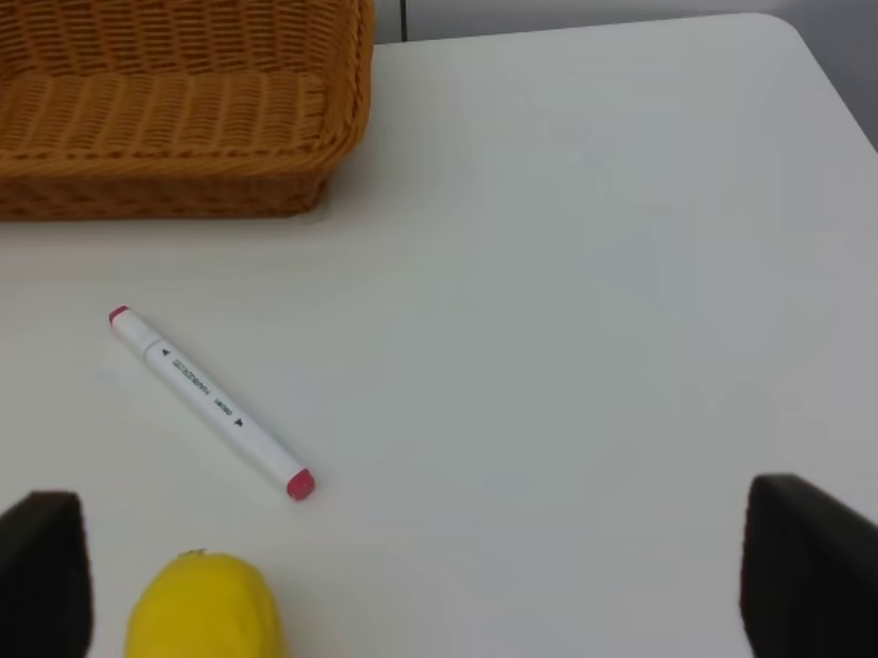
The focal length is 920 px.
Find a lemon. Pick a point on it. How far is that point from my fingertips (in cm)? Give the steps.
Where the fingertips would meet: pixel (419, 533), depth ≈ 12.0 cm
Lemon: pixel (205, 609), depth ≈ 33.6 cm
Forward = object depth - fingertip depth = 33.6 - 12.0 = 21.6 cm
Right of the fingertips ≈ -6.9 cm
Down from the fingertips ≈ 8.3 cm
Total distance = √(forward² + right² + down²) = √(21.6² + (-6.9)² + 8.3²) = 24.1 cm
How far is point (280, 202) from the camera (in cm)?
52.2
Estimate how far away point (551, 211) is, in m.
0.534
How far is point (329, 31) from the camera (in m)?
0.607
